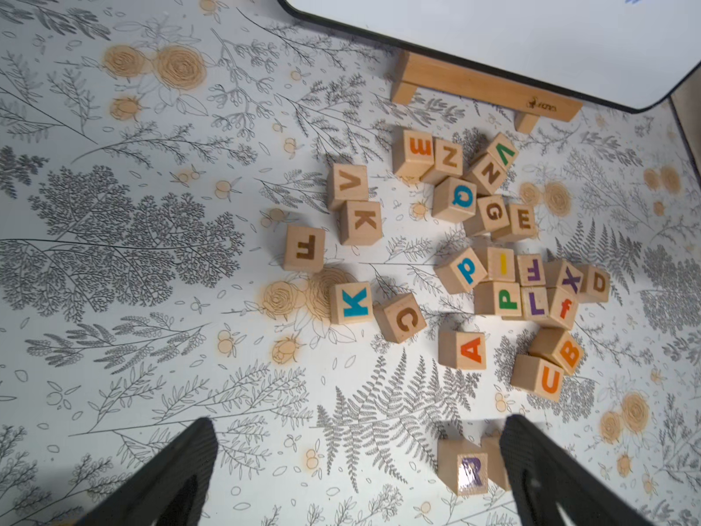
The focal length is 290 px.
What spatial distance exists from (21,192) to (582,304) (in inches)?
20.32

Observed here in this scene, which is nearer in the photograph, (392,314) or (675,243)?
(392,314)

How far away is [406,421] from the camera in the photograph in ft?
0.846

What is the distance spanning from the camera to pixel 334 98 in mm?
288

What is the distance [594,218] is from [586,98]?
0.131 meters

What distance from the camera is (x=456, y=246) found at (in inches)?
11.74

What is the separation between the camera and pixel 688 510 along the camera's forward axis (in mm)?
322

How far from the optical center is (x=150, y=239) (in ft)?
0.751

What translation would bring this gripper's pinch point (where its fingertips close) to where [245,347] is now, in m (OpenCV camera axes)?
(-0.084, 0.012, 0.139)

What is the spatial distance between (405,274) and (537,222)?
17.6 cm

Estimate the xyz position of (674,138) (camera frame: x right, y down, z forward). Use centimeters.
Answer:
(47.4, -17.1, 42.1)

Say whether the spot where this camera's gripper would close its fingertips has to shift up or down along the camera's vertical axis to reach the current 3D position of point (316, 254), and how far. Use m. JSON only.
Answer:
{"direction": "up", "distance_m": 0.056}

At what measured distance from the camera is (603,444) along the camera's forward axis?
1.007 feet

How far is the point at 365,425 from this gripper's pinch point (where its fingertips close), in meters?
0.172

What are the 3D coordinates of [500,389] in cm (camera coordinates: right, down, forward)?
(14.6, 11.5, 28.6)

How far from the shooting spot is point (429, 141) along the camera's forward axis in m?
0.273

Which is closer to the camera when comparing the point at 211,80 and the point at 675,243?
the point at 211,80

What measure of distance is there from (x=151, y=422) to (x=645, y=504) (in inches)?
19.06

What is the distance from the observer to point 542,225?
33.1 centimetres

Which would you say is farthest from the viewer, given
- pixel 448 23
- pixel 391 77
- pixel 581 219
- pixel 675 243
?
pixel 675 243

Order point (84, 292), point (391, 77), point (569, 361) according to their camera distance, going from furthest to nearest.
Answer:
point (391, 77) > point (569, 361) > point (84, 292)

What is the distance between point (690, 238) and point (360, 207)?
48.4 cm

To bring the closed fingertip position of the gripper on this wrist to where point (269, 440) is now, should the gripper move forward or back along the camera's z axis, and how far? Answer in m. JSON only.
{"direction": "forward", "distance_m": 0.133}

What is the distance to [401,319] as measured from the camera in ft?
0.785

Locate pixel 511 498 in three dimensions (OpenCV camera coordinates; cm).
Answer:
(14.9, 20.5, 27.2)

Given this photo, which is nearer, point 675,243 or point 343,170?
point 343,170

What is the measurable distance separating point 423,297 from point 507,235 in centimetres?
10.3
